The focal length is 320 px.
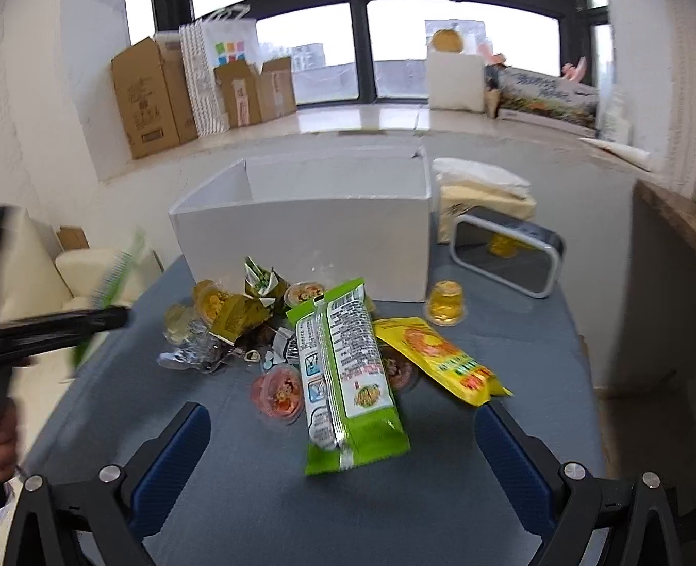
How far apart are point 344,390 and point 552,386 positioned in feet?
0.616

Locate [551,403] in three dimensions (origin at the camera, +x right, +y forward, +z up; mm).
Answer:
(176, 217, -98)

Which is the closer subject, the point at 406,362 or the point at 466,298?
the point at 406,362

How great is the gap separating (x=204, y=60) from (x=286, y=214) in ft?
2.659

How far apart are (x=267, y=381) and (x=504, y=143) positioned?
20.93 inches

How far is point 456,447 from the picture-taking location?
20.2 centimetres

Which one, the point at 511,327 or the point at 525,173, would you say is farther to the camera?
the point at 525,173

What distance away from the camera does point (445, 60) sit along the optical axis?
68.4cm

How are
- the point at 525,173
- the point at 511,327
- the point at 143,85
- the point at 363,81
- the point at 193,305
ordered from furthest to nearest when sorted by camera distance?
the point at 363,81 → the point at 143,85 → the point at 525,173 → the point at 193,305 → the point at 511,327

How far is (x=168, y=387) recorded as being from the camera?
266 millimetres

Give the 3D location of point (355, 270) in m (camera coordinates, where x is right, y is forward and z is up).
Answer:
(0.008, 0.323, 0.013)

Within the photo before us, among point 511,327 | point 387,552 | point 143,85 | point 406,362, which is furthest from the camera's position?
point 143,85

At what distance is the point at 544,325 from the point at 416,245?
0.164m

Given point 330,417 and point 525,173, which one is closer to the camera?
point 330,417

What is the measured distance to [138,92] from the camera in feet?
2.239

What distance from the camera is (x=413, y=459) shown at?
19.9cm

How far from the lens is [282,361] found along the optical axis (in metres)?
0.279

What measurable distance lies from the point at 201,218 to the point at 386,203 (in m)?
0.195

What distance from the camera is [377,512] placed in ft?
0.557

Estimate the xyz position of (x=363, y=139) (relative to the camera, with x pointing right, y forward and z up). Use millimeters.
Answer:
(29, 540, 264)

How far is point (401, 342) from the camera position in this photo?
24.0cm

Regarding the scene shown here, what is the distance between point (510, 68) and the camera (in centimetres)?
59.4

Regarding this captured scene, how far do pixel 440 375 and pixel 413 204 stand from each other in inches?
5.74
